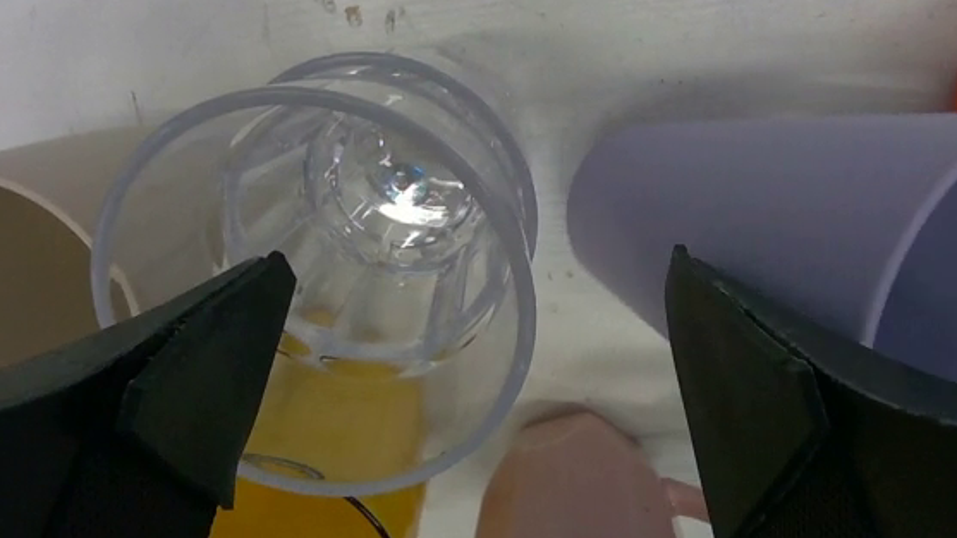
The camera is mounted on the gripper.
Is the pointing axis of your fingers within 0.04 metres of the beige cup located at (50, 195)? Write 1 for yes and 0 for no.
0
fingertips to the beige cup located at (50, 195), forward component along the approach axis only? Reply in plain English.
Around 0.026 metres forward.
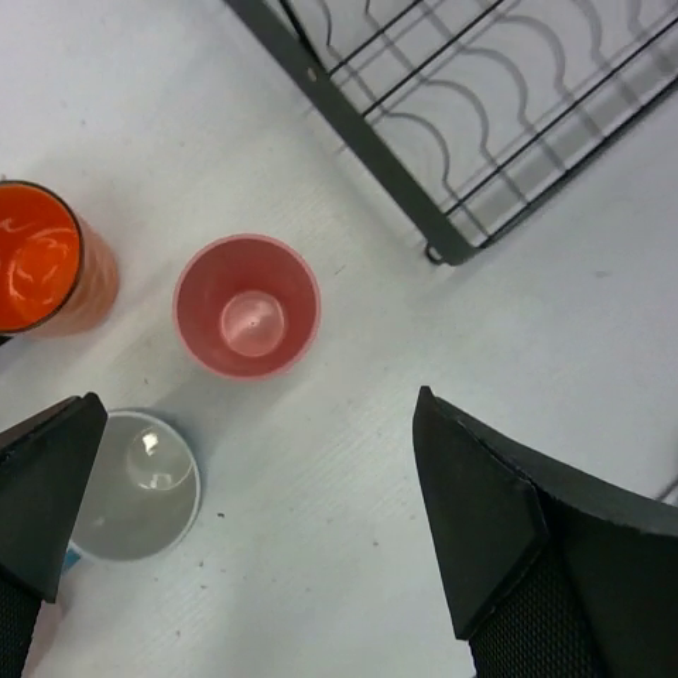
fingertips to the salmon-pink cup located at (247, 300), forward component along the approach axis only? Reply in plain English.
Around 0.204 metres forward.
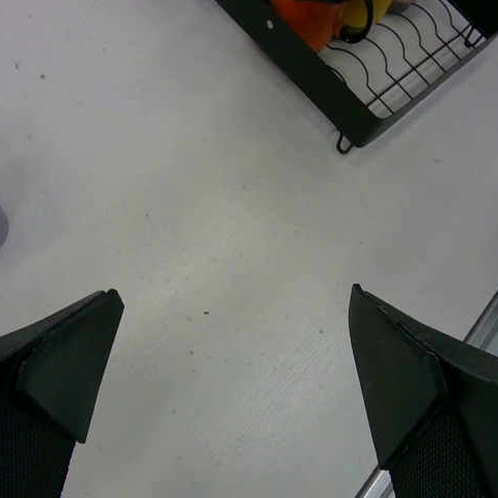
fingertips to the dish rack located at (364, 85), forward component along the approach axis only? Reply in plain English.
Around 0.382 metres forward.
